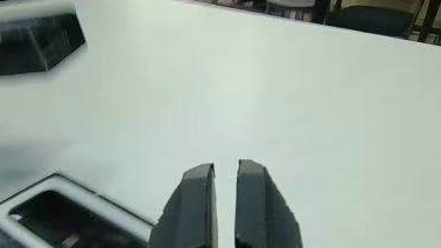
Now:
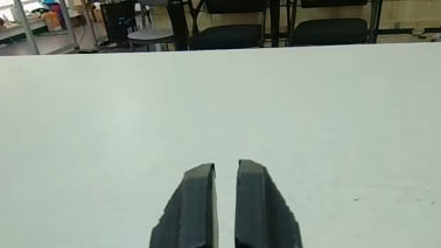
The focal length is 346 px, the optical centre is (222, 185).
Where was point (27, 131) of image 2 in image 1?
[158, 71]
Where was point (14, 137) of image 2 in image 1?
[146, 74]
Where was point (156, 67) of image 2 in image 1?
[290, 37]
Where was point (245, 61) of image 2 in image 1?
[388, 52]
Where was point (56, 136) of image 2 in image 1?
[182, 83]
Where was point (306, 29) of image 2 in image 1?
out of view
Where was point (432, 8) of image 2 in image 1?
out of view
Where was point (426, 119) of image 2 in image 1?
out of view
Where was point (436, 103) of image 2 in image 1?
out of view
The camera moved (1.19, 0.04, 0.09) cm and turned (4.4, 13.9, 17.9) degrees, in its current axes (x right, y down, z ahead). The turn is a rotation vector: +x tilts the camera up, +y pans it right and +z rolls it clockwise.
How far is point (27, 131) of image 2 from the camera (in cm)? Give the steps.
Same point in image 1: (158, 71)
Lens distortion: small
Corrected for the turn = (158, 71) rotated by (-4.4, -13.9, -17.9) degrees = (38, 131)
Parallax in x = 38 - 27 = 11 px
Pixels from centre = 38 - 222 = -184 px
Depth = (focal length * move right - pixels from centre * move ahead) / parallax = (346 * 1.19 - (-184) * 0.09) / 11 = (411.74 - (-16.56)) / 11 = 428.3 / 11 = 38.9 cm
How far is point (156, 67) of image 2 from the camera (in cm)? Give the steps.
Same point in image 1: (290, 37)
Lens distortion: small
Corrected for the turn = (290, 37) rotated by (-4.4, -13.9, -17.9) degrees = (163, 67)
Parallax in x = 163 - 156 = 7 px, too small to triangulate
Depth by eye ~ 54.9 cm
